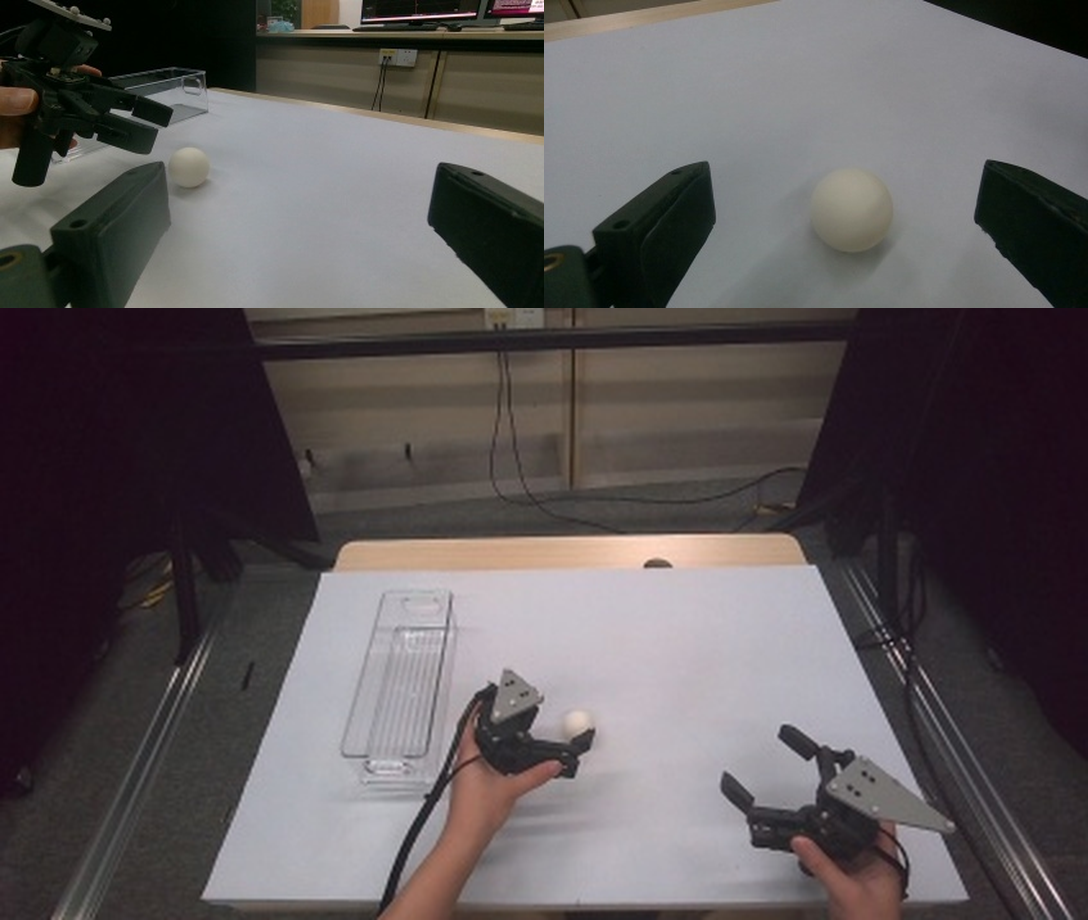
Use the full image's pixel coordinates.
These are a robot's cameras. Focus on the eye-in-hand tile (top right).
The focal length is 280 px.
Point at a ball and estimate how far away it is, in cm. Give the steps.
Position in the image: (852, 209)
Opposite edges: (851, 167), (851, 252)
Size in the image = 252 - 167 = 85 px
Physical size ~ 3.9 cm
Depth = focal length * physical size / size in the image = 280 * 3.9 / 85 = 12.8 cm
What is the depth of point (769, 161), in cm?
18.2
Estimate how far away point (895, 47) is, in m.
0.32
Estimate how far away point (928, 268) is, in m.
0.14
